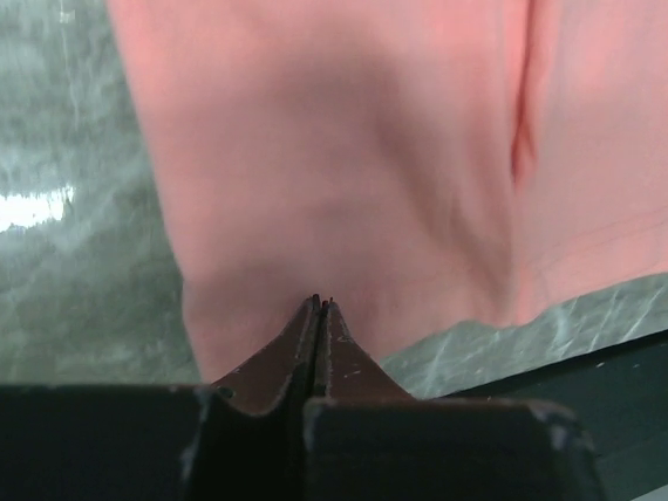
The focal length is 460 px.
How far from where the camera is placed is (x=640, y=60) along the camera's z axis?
6.38 inches

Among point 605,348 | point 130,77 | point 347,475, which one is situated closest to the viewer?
point 347,475

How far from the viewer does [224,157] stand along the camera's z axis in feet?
0.42

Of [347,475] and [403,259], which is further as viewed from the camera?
[403,259]

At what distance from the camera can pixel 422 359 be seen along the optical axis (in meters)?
0.18

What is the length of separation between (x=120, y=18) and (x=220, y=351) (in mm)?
97

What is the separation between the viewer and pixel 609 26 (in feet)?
0.50

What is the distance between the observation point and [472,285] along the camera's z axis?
16.5 cm

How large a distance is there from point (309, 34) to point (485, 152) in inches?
2.49

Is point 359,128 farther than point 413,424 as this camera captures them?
Yes

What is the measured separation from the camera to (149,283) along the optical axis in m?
0.14

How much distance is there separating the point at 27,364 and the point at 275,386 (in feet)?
0.33

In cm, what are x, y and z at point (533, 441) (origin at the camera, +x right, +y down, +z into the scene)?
(1.4, 1.3, 3.1)

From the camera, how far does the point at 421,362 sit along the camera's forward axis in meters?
0.18

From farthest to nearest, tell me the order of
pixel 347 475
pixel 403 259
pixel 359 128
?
pixel 403 259 → pixel 359 128 → pixel 347 475

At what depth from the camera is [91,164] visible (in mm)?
122

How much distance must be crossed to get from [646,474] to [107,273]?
1.063 ft

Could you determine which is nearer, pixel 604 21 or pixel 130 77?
pixel 130 77

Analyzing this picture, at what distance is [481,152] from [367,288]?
0.188ft

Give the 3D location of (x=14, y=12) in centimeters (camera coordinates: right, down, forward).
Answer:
(-7.3, -5.5, 10.6)

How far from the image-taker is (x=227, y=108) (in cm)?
12.3

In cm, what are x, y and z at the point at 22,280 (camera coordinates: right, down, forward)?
(-8.6, 0.8, 12.6)
